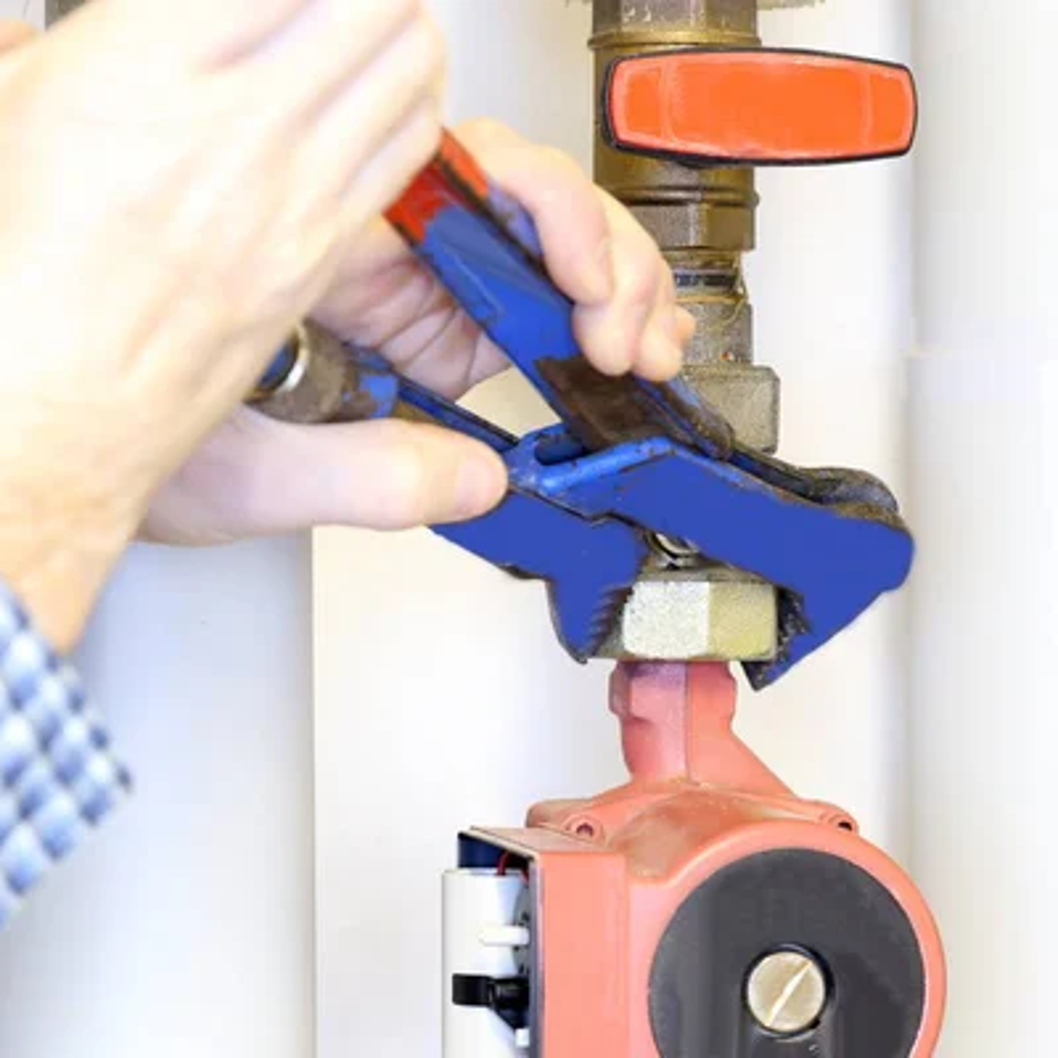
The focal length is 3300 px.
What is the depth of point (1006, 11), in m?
1.071
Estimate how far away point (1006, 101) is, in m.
1.066
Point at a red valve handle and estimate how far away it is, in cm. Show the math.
Pixel: (760, 107)
Opposite edges: (604, 104), (916, 109)
Apparent span = √((916 − 604)² + (109 − 104)²) = 312 px
True span ≈ 8.8 cm
Distance from the camera = focal length × true span / apparent span = 3300 × 8.8 / 312 = 93.1 cm
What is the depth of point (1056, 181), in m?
1.045
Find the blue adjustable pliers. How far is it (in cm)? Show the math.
Pixel: (628, 450)
Opposite edges: (390, 218), (839, 630)
Apparent span = √((839 − 390)² + (630 − 218)²) = 609 px
True span ≈ 16.6 cm
Distance from the camera = focal length × true span / apparent span = 3300 × 16.6 / 609 = 90.0 cm
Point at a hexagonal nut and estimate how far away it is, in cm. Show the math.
Pixel: (696, 620)
Opposite edges: (617, 625), (776, 612)
Apparent span = √((776 − 617)² + (625 − 612)²) = 160 px
True span ≈ 4.6 cm
Distance from the camera = focal length × true span / apparent span = 3300 × 4.6 / 160 = 94.9 cm
